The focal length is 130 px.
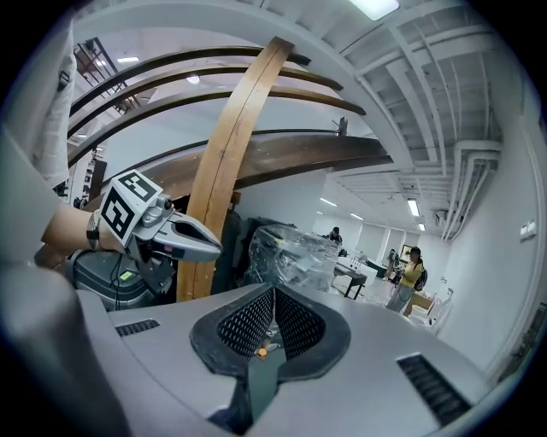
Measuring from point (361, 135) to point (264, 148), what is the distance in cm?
413.6

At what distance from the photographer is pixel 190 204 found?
439 millimetres

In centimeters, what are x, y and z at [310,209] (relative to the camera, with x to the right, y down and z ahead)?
(71.3, -20.5, 248.9)

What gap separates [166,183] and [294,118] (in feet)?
8.080

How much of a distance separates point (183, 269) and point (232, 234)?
0.696 metres

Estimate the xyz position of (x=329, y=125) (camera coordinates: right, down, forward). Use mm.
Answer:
(1250, -2164, 2423)

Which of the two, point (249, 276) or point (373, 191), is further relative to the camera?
point (373, 191)

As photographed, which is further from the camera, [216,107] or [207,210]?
[216,107]

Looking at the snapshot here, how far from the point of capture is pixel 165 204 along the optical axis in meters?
0.174

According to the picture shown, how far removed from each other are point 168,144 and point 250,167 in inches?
66.24

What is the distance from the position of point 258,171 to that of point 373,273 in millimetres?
5375

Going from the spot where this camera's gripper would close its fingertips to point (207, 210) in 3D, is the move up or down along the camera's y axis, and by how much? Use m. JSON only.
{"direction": "up", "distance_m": 0.090}

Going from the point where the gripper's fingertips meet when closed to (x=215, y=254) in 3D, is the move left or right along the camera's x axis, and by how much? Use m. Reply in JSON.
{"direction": "left", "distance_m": 0.087}

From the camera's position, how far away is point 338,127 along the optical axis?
254.9 centimetres

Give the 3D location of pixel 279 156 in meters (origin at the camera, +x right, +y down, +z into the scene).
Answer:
(0.027, -0.370, 0.710)

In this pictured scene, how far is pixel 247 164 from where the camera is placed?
0.648 meters

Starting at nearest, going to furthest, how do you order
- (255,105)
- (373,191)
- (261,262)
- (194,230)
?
(194,230), (255,105), (261,262), (373,191)

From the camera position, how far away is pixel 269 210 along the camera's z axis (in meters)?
2.078

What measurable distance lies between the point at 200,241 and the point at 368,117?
167.1 centimetres

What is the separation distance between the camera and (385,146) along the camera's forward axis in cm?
119.1

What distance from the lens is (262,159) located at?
676mm

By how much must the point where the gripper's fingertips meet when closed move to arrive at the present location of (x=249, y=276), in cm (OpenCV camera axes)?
(-20.9, 42.7, 93.3)

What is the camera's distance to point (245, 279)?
1079 millimetres

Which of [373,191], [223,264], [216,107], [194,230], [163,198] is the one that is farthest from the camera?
[373,191]

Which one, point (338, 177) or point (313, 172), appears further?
point (338, 177)

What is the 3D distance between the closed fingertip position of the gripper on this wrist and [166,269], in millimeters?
190

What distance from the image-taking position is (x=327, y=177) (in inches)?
114.51
